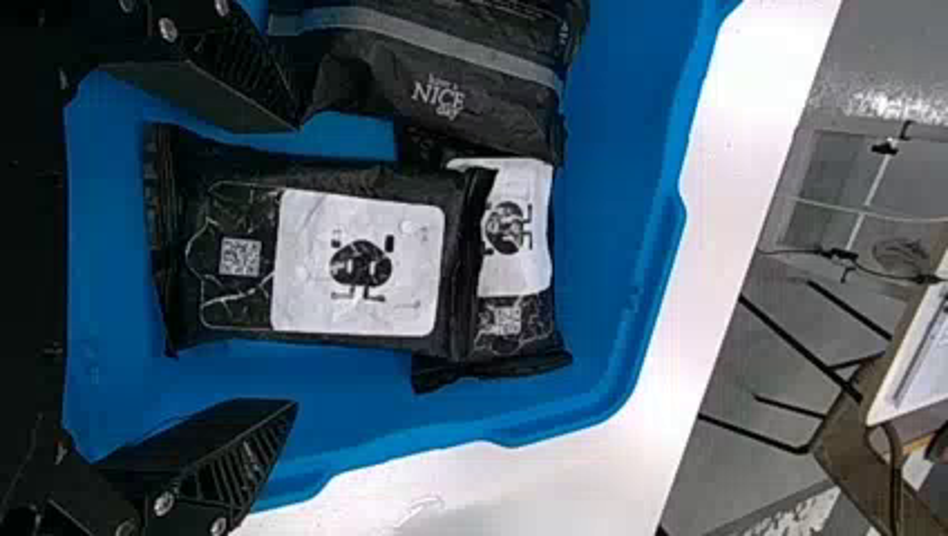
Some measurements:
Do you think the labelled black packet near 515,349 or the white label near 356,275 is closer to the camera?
The white label.

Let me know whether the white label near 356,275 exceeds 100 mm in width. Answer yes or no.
No.

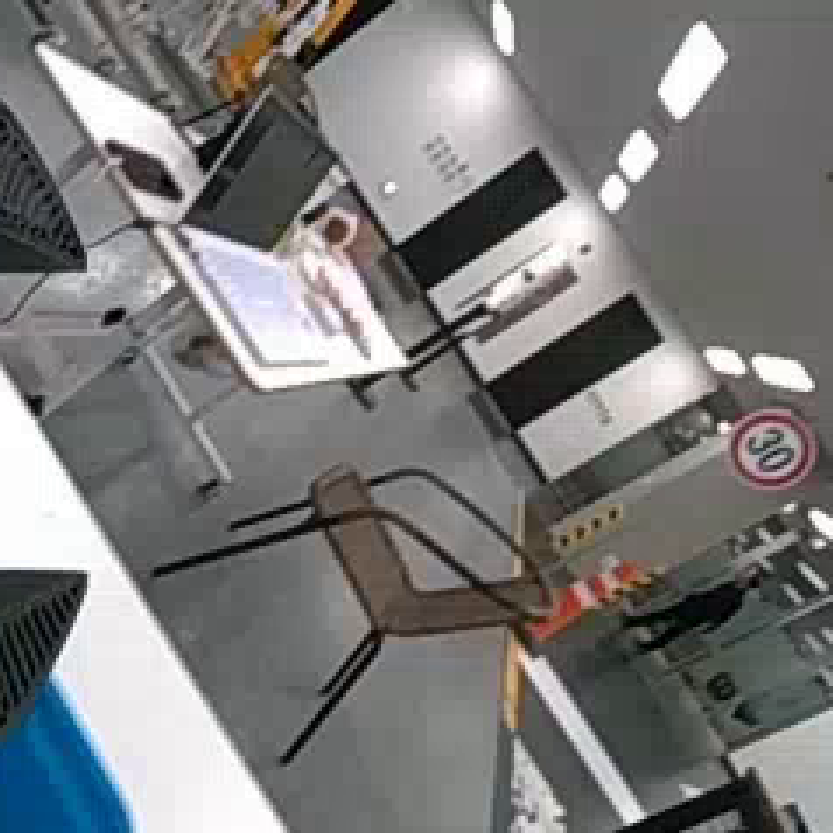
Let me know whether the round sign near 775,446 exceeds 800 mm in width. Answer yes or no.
No.

